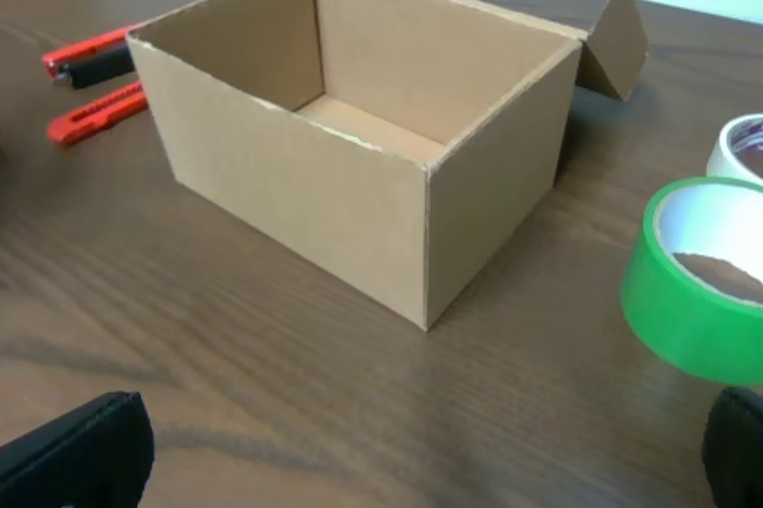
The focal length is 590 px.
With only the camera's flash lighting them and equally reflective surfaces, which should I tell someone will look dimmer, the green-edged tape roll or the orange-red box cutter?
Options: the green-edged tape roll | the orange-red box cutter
the orange-red box cutter
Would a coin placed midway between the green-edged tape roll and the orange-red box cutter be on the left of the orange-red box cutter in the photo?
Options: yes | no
no
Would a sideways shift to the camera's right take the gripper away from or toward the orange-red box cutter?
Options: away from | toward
away from
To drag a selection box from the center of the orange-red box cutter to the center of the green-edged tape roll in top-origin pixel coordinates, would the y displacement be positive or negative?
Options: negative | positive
positive
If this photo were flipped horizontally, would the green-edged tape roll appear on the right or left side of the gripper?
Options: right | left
left
